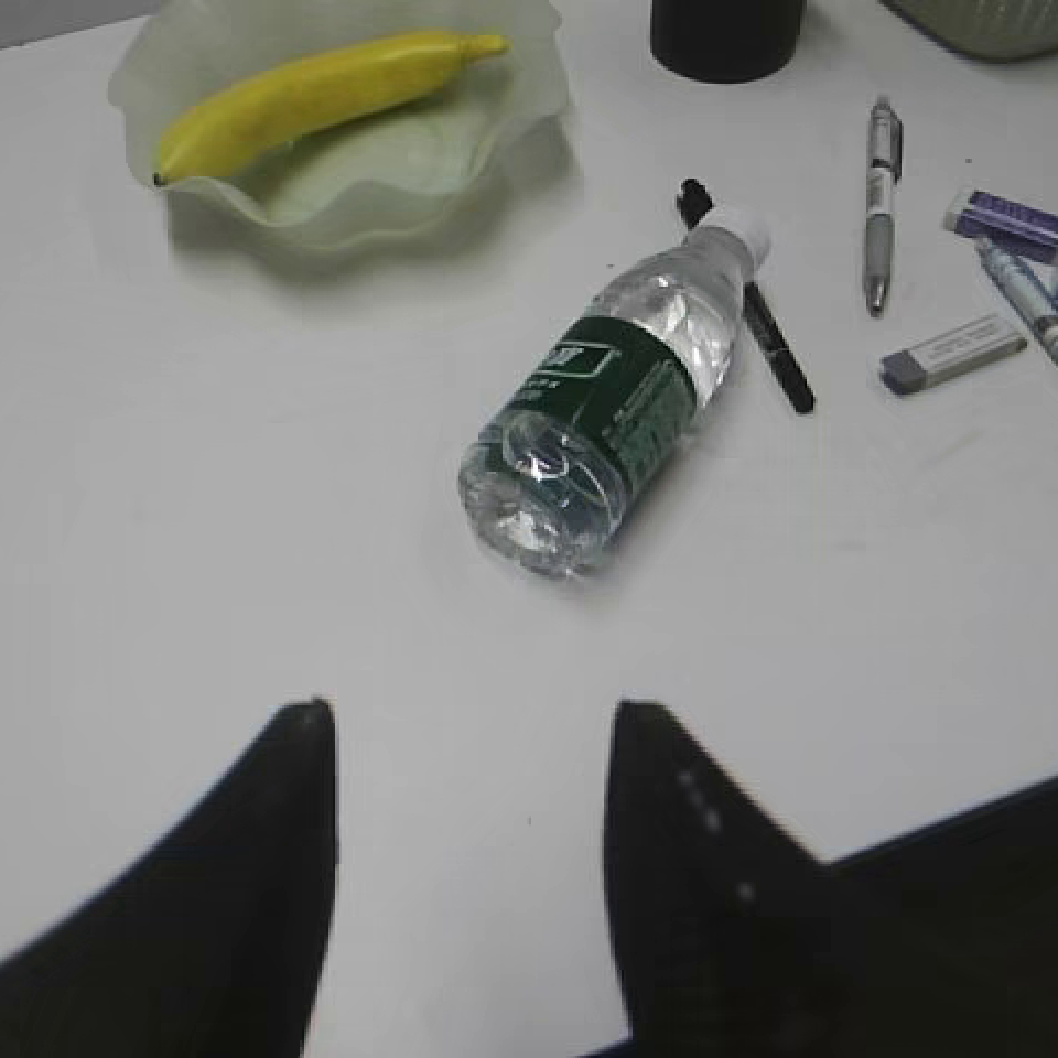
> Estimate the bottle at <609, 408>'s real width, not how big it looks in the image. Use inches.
Just about 2.3 in.
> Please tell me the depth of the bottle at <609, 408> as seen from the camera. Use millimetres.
It's roughly 362 mm from the lens.
